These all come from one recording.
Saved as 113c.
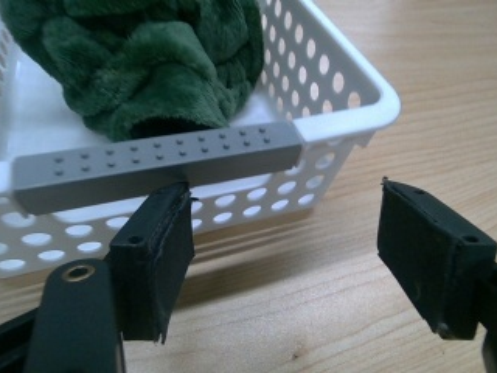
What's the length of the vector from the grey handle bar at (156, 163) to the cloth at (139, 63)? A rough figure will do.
About 9cm.
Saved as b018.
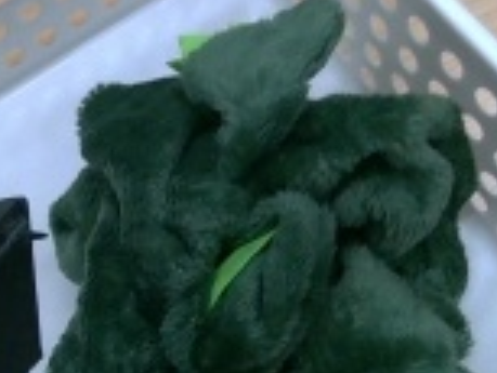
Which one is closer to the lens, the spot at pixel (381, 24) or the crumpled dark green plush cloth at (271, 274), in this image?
The crumpled dark green plush cloth at (271, 274).
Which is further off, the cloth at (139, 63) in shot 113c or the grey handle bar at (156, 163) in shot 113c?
The cloth.
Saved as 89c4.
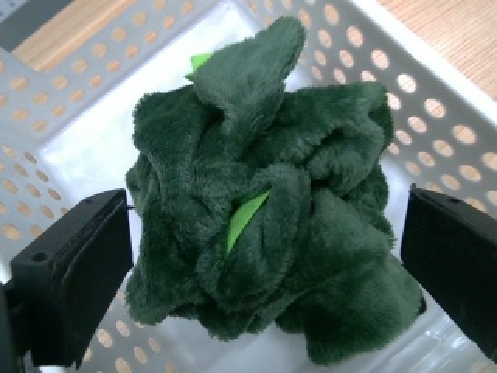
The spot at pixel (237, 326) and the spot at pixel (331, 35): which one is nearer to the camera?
The spot at pixel (237, 326).
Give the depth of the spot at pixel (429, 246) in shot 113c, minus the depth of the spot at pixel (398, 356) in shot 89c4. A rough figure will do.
-9cm.
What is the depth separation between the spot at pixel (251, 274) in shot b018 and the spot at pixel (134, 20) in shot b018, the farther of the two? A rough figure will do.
About 12cm.
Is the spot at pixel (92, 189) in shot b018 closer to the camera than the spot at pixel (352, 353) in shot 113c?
Nope.
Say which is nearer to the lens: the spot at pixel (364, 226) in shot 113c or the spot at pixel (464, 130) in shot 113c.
The spot at pixel (364, 226) in shot 113c.
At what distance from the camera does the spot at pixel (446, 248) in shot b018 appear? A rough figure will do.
About 22cm.
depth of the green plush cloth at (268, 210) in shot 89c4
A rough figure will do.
About 11cm.
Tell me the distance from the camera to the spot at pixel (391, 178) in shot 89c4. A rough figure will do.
About 18cm.
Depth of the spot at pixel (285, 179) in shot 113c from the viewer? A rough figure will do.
About 14cm.
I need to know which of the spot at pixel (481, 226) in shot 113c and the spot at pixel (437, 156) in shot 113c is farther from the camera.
The spot at pixel (437, 156) in shot 113c.
